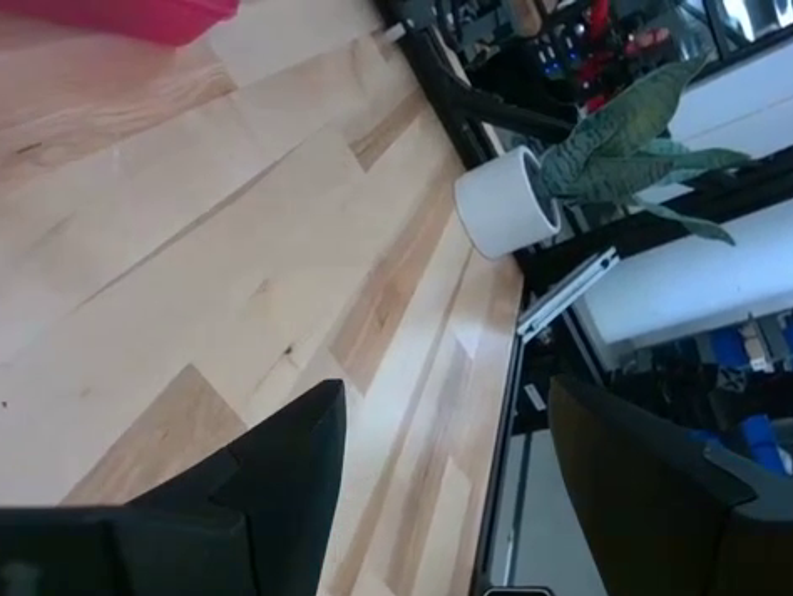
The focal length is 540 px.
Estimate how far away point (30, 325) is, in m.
0.18
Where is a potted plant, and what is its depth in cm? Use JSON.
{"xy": [614, 158], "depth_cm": 49.5}
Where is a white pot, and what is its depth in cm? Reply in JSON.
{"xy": [507, 223], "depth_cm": 53.3}
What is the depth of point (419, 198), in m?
0.48
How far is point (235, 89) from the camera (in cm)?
31.1
